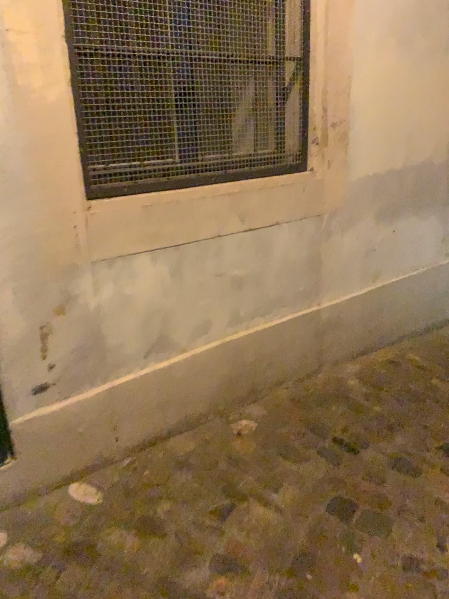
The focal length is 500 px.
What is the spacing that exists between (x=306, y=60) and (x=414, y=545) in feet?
5.89

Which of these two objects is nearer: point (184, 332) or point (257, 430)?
point (184, 332)

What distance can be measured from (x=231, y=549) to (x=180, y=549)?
15 centimetres

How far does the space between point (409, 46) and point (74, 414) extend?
7.15 ft

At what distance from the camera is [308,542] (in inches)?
59.3

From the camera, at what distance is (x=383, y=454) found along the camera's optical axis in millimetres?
1894

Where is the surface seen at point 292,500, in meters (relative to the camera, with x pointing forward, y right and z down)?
(1.66, 0.23, 0.69)

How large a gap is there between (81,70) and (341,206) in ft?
4.20

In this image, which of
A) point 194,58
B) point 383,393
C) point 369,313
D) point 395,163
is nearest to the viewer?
point 194,58

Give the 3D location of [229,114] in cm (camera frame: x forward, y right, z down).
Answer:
(191, 2, -68)

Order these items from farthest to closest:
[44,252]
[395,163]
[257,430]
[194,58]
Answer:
[395,163] > [257,430] > [194,58] > [44,252]

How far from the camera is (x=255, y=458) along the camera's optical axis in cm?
186

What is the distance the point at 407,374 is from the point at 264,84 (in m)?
1.54

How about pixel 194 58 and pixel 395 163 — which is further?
pixel 395 163

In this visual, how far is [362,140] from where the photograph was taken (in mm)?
2285

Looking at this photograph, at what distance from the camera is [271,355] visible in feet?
7.24

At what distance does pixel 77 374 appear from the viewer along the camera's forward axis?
164 cm

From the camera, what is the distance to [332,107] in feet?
6.98

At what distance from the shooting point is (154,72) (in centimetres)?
165

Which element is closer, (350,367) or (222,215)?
(222,215)

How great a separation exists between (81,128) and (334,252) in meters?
1.29

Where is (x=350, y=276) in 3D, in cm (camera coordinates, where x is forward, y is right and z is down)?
(247, 63, -8)

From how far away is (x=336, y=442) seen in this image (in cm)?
197
